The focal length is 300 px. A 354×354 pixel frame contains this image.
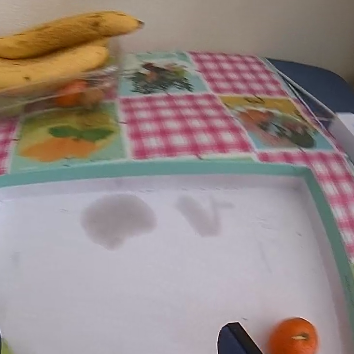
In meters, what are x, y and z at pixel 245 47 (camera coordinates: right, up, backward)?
(0.126, 0.223, -0.466)

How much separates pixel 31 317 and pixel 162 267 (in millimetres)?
98

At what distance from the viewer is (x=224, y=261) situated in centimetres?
21.1

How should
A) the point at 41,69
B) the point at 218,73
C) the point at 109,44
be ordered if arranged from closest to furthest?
the point at 41,69 < the point at 109,44 < the point at 218,73

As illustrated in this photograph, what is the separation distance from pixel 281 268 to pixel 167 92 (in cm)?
24.5

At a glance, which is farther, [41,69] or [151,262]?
[41,69]

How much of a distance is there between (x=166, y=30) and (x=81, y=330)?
418mm

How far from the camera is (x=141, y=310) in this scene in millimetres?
179

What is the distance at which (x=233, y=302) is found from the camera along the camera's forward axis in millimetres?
190

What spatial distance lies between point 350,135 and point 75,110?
0.33 metres

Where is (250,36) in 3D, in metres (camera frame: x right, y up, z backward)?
(0.133, 0.239, -0.452)

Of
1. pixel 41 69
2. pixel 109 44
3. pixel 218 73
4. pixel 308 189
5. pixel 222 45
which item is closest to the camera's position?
pixel 308 189

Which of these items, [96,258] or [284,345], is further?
[96,258]

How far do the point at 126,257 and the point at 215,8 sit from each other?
0.40 m

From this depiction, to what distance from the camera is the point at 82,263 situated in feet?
0.64

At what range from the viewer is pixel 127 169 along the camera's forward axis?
0.754 feet

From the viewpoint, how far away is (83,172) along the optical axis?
0.22 metres

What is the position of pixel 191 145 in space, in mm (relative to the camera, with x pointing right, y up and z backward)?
(14, 30, -284)

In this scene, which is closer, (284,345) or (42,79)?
(284,345)

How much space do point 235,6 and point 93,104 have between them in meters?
0.29

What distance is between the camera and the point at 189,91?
0.37 metres

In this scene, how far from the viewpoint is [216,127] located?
1.011 ft

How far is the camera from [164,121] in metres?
0.31
